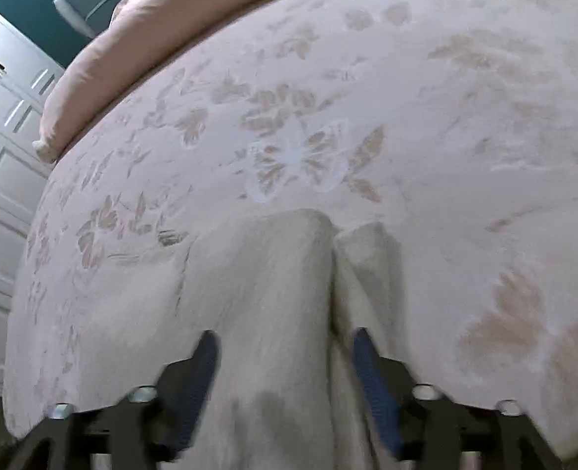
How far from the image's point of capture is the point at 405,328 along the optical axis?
6.40 inches

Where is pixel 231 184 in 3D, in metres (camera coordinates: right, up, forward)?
(-0.057, 0.051, 0.302)

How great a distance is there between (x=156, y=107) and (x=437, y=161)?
1.714 feet

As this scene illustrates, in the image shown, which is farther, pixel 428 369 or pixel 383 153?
pixel 383 153

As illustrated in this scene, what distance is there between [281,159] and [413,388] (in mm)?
243

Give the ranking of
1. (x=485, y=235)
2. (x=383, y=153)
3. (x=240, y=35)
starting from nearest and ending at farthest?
(x=485, y=235)
(x=383, y=153)
(x=240, y=35)

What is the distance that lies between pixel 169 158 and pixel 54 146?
74.8cm

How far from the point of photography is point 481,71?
0.22 meters

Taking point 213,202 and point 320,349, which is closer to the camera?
point 320,349

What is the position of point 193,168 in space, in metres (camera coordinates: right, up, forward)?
(-0.114, 0.080, 0.349)

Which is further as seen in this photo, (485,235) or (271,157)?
(271,157)

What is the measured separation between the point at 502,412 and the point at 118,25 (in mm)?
971

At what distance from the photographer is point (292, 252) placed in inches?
6.18

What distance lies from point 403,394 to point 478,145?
198mm

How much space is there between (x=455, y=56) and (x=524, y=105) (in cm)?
10.0

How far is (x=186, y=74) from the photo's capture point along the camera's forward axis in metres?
0.54

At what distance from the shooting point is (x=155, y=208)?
1.159 ft

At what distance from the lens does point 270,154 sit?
0.30 meters

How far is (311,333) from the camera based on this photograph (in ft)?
0.44

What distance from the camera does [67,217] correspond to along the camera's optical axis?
522 mm

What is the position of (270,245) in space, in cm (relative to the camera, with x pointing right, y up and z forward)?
(-1.0, -0.5, 16.6)

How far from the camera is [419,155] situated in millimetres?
214

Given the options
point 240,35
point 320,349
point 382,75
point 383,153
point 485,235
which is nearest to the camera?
point 320,349
